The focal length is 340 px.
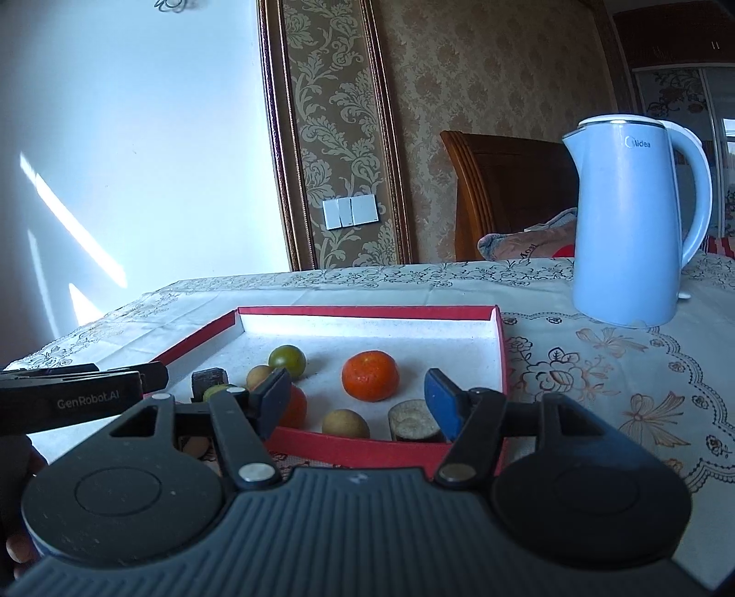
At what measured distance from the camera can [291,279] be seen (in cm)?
67.5

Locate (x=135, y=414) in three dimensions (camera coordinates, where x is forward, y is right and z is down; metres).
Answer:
(0.069, -0.056, 0.031)

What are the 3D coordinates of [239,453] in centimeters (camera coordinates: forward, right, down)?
(6.1, -2.4, 3.3)

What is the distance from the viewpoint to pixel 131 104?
2.512ft

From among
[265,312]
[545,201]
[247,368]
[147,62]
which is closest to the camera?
[247,368]

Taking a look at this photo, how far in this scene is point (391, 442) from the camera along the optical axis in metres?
0.17

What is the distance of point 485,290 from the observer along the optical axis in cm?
46.4

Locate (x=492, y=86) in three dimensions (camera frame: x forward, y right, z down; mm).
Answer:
(1248, 604, -920)

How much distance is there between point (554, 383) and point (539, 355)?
4.9cm

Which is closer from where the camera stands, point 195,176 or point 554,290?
point 554,290

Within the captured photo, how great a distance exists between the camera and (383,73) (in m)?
0.99

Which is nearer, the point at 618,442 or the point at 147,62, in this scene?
the point at 618,442

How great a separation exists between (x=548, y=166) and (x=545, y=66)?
2.246 ft

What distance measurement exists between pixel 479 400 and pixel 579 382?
0.21m

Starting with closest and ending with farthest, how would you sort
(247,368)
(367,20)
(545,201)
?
(247,368), (367,20), (545,201)

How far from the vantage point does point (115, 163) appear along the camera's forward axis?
2.601 ft

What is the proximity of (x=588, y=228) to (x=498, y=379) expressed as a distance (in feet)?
0.72

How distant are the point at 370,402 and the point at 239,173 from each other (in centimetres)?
88.1

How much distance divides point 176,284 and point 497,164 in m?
1.20

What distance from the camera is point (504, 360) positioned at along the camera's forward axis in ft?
0.76

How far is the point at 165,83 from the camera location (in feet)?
2.58

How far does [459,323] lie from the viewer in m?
0.33

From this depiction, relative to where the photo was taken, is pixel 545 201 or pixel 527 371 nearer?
pixel 527 371
